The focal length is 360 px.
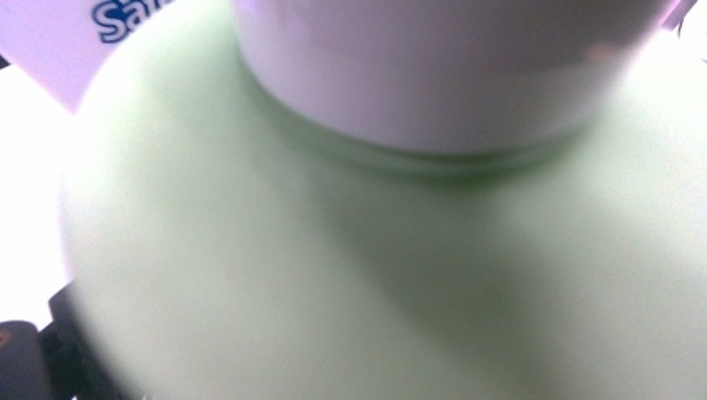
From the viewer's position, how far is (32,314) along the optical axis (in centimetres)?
21.1

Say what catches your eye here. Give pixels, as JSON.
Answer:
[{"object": "green bottle", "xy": [334, 275]}]

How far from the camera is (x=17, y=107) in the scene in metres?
0.300

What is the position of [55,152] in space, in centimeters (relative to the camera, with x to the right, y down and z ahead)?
(-22.8, -3.7, 27.6)

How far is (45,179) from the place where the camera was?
0.861 feet

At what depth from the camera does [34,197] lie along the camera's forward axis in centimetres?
25.4

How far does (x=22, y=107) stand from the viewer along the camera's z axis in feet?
0.985

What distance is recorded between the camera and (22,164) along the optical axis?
270 mm

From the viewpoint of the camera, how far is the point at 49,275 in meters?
0.224

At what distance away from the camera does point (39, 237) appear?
0.779ft
